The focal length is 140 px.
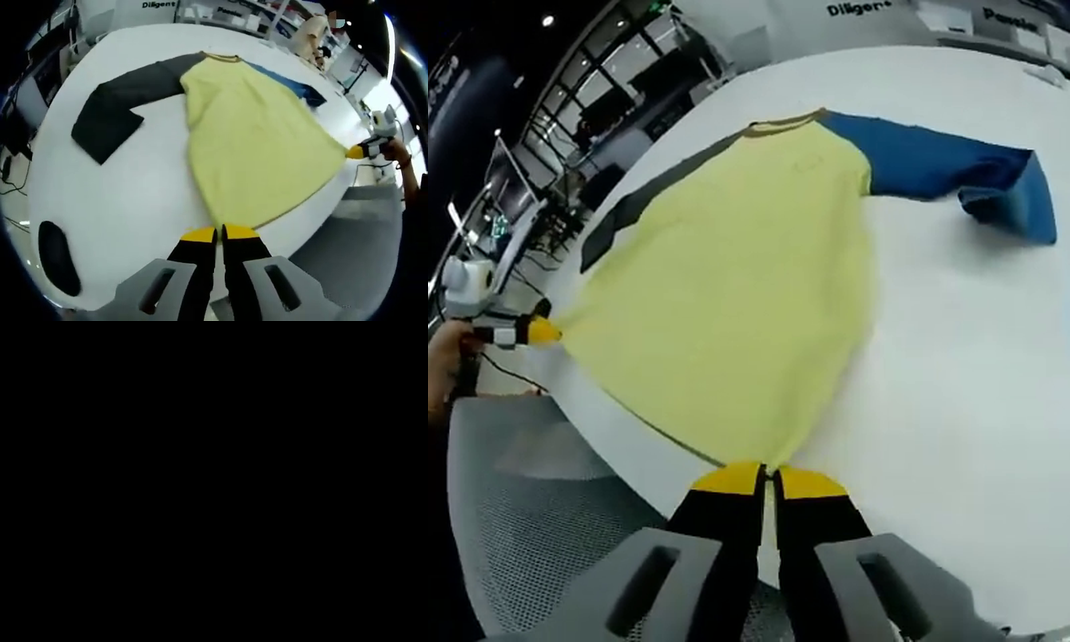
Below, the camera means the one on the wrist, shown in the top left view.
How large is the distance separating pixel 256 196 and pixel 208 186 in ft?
0.190

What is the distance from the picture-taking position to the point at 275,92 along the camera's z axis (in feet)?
1.047

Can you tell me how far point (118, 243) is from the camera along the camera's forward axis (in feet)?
0.340

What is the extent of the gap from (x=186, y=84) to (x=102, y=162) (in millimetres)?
191

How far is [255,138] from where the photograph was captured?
8.46 inches

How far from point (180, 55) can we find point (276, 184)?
1.252ft

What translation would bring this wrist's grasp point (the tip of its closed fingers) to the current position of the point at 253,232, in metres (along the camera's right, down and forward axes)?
(0.028, 0.000, -0.037)

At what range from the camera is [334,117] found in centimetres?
43.6

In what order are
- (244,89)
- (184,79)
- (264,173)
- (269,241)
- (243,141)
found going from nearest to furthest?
(269,241)
(264,173)
(243,141)
(184,79)
(244,89)

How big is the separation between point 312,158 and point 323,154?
0.052m

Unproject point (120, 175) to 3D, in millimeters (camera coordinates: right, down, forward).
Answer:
(-113, 18, 139)

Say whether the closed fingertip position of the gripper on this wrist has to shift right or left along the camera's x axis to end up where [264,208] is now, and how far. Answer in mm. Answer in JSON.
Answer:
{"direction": "right", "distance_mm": 59}

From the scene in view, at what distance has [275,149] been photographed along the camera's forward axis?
0.213 metres

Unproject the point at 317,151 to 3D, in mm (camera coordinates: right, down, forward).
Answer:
(220, -19, 253)

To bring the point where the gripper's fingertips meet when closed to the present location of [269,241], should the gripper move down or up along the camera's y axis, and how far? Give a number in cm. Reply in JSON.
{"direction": "down", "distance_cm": 5.2}

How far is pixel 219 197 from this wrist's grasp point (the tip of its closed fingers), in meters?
0.029

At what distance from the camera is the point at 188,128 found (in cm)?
19.4

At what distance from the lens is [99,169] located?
5.18 inches

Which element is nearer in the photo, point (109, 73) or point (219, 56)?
point (109, 73)

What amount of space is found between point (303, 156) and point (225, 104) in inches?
6.77

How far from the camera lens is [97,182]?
0.125m

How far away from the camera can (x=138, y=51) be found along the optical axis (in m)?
0.283

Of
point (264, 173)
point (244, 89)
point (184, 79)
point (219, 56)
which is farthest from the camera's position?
point (219, 56)

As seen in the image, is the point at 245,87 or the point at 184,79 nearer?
the point at 184,79

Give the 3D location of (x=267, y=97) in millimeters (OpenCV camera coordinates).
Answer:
(114, -141, 286)

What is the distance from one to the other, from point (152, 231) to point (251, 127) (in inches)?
8.20

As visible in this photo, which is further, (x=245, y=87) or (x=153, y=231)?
(x=245, y=87)
